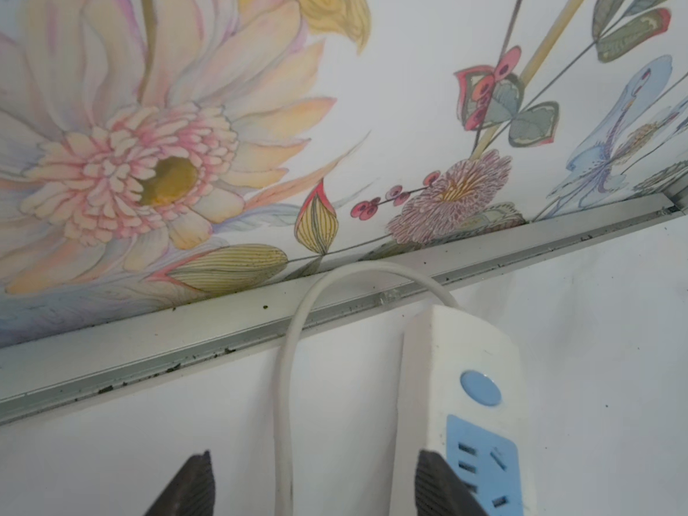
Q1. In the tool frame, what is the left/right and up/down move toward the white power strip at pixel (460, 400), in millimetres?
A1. It's 59 mm right and 35 mm down.

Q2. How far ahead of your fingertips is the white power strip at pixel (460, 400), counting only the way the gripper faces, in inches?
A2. Estimated 2.2 in.

